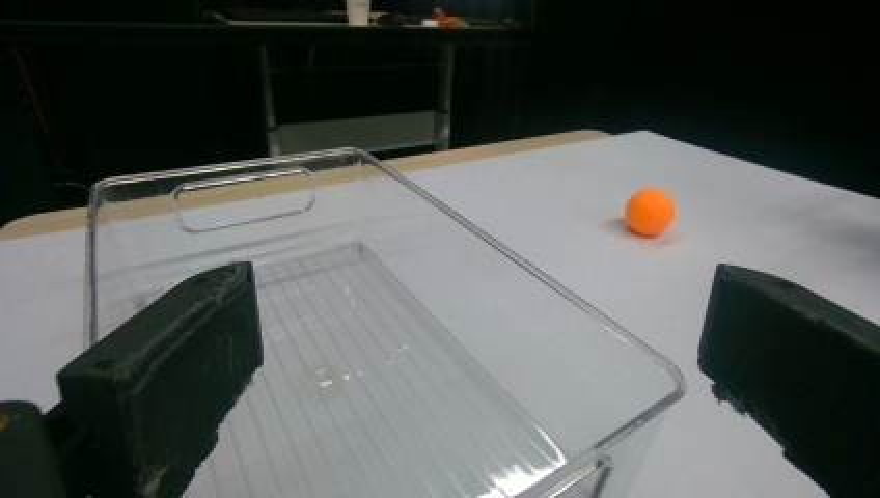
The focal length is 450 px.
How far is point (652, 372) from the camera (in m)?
0.153
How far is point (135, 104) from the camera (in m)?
1.220
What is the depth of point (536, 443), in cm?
21.4
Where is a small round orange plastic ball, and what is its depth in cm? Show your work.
Pixel: (652, 204)
Opposite edges: (631, 229), (667, 194)
Size in pixels = √((667 − 631)² + (229 − 194)²) = 50 px
Physical size ≈ 4.3 cm
Depth = focal length × physical size ÷ size in pixels = 450 × 4.3 ÷ 50 = 38.7 cm
